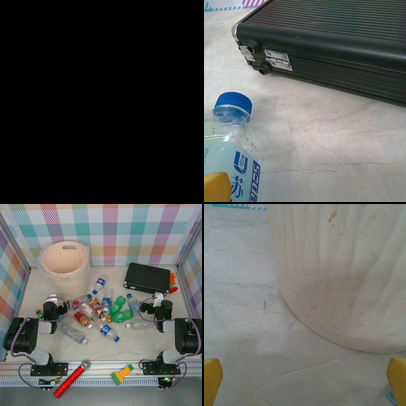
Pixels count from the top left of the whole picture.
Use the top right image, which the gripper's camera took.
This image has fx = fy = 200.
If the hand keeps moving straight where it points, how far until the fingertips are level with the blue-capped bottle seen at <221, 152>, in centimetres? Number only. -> 3.5
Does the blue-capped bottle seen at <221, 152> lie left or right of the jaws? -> left
